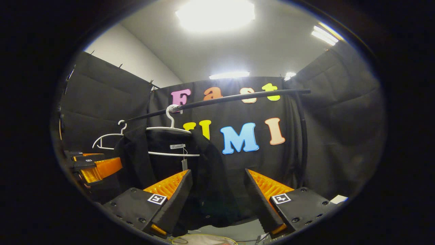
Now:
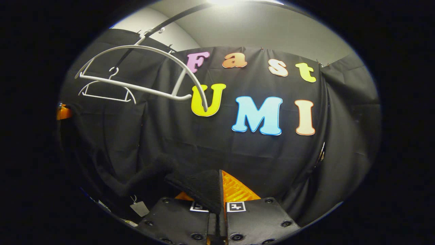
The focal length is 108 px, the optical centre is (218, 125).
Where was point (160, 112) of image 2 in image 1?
hidden
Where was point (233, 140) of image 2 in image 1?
[225, 160]
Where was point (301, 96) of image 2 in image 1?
[269, 115]
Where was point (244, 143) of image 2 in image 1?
[234, 161]
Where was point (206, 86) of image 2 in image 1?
[194, 123]
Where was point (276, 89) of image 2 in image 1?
[249, 115]
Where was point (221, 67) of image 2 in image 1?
[203, 103]
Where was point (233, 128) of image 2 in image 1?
[224, 152]
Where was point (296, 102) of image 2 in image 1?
[266, 121]
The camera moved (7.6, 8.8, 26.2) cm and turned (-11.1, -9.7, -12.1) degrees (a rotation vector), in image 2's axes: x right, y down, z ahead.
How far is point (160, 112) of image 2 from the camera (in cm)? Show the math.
Same point in image 1: hidden, so can't triangulate
Depth ≈ 91.1 cm
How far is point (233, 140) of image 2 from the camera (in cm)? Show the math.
Same point in image 1: (225, 160)
Lens distortion: too large to triangulate
Depth ≈ 71.5 cm
